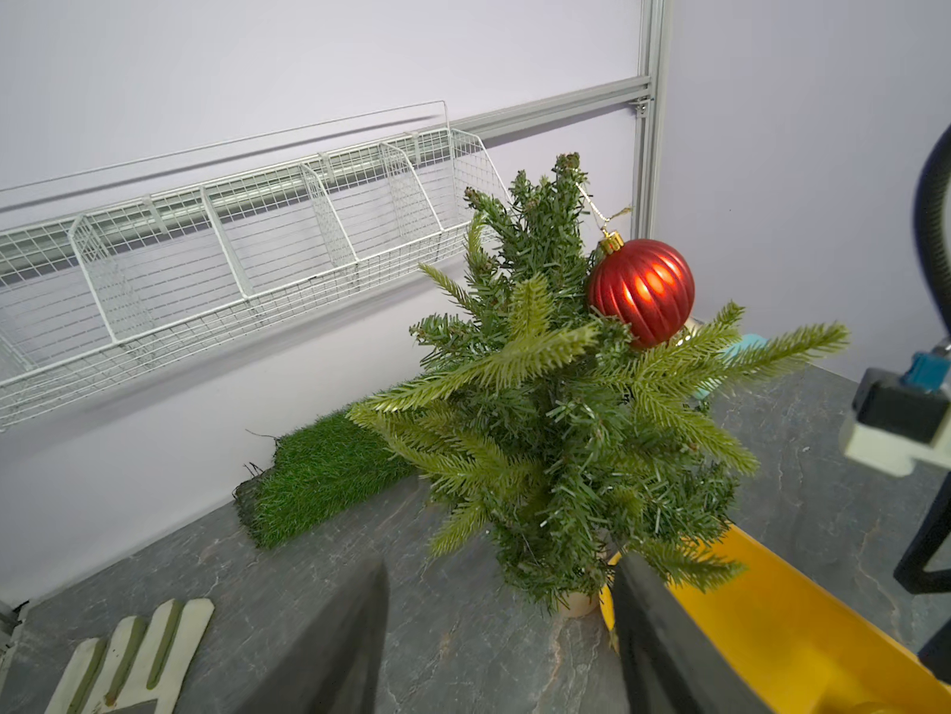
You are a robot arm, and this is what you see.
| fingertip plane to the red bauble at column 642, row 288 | 135 mm. |
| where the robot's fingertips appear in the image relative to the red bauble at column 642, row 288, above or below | Below. |
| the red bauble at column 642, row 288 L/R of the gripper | Right. |
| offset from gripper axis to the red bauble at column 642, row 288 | Right: 78 mm, up: 22 mm. |
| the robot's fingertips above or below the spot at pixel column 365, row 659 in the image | Above. |
